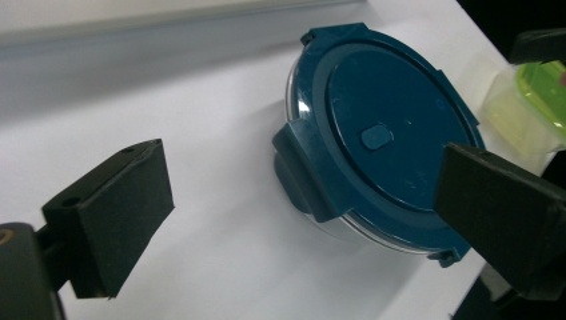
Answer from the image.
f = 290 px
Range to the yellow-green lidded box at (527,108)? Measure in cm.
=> 31 cm
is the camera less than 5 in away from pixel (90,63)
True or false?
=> false
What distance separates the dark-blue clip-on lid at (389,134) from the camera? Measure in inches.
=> 6 in
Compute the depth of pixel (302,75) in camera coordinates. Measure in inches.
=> 6 in
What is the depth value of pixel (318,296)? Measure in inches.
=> 7 in
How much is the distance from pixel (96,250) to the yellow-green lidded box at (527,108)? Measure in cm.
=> 40 cm
